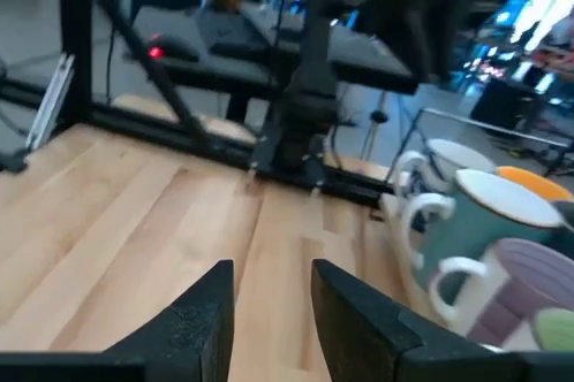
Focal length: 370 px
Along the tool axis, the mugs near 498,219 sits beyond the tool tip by 0.217 m.
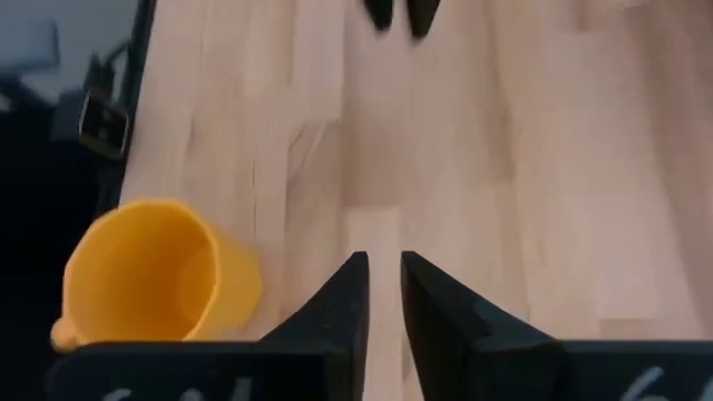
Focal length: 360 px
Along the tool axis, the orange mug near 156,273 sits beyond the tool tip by 0.123 m.
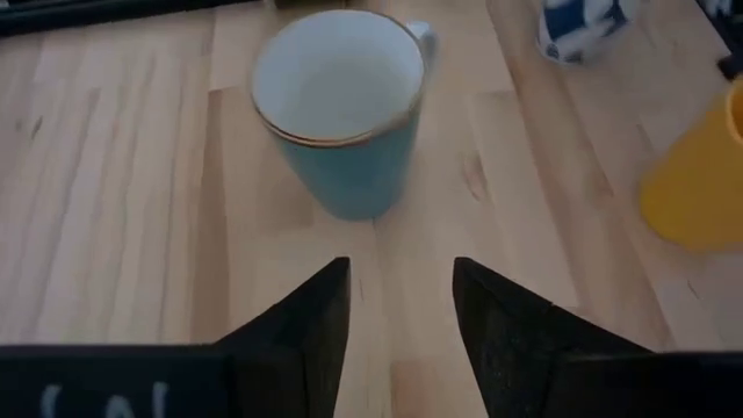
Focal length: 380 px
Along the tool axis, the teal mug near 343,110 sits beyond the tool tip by 0.096 m.
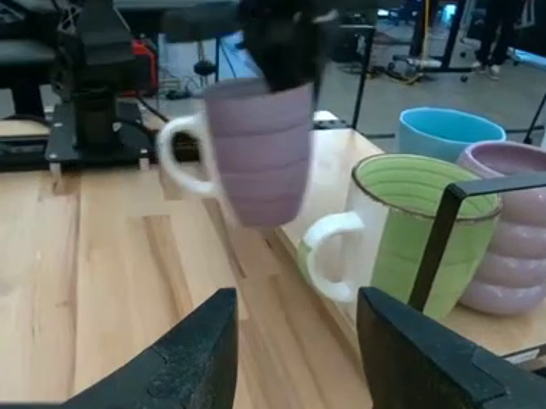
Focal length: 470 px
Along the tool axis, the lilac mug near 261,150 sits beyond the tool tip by 0.235 m.
